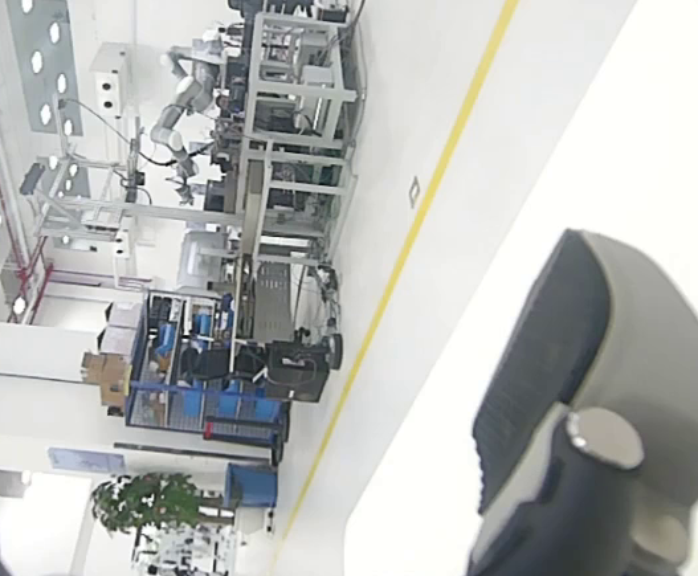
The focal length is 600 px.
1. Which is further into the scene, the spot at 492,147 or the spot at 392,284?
Of the spot at 492,147 and the spot at 392,284, the more distant from the viewpoint is the spot at 392,284.
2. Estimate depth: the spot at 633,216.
Relative to the camera, the spot at 633,216 sits at a depth of 1.2 ft.
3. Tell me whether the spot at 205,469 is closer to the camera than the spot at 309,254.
No.
